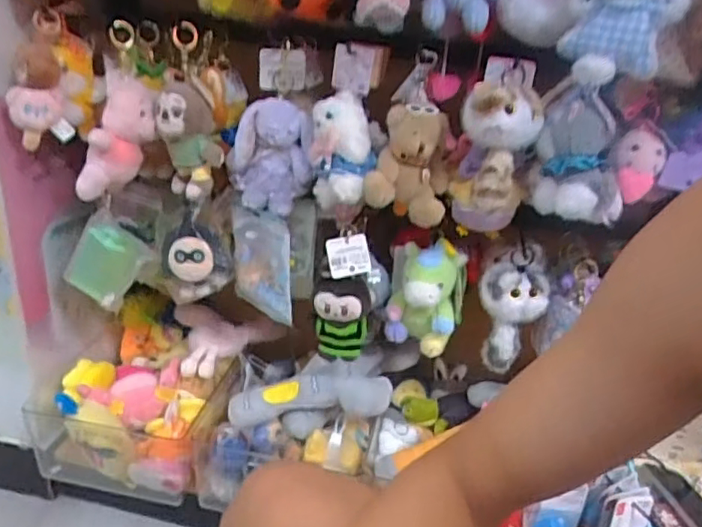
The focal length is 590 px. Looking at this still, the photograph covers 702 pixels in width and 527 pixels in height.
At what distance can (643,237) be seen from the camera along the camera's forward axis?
1.028 feet

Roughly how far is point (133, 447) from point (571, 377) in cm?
71.0

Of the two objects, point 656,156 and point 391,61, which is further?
point 391,61

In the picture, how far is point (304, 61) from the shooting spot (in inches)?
30.02

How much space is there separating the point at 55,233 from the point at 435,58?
618 millimetres

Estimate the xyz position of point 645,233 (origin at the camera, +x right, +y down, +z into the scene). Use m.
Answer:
(0.157, -0.016, 0.313)

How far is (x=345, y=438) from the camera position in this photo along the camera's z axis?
0.917 metres

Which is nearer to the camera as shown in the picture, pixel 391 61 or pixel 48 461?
pixel 391 61

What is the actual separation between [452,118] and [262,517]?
501 mm

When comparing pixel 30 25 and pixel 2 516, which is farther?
pixel 2 516

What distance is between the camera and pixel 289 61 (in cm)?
73.1

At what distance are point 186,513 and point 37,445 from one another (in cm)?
25.9

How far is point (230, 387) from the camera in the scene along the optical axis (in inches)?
40.52

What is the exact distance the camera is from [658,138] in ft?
2.105

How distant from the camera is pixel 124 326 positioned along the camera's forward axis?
1062 mm

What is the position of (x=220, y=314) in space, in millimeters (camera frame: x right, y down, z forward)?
(-237, 92, 1065)

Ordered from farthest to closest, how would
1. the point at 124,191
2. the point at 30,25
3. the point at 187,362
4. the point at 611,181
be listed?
the point at 187,362, the point at 124,191, the point at 30,25, the point at 611,181

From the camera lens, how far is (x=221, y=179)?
79.0 cm

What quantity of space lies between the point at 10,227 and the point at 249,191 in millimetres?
331

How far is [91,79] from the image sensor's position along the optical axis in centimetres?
76.0

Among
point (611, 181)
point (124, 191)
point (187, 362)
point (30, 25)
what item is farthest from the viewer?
point (187, 362)

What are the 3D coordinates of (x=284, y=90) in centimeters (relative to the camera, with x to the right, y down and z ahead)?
(-8.5, -22.2, 75.6)

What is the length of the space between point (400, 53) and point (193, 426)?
24.34 inches
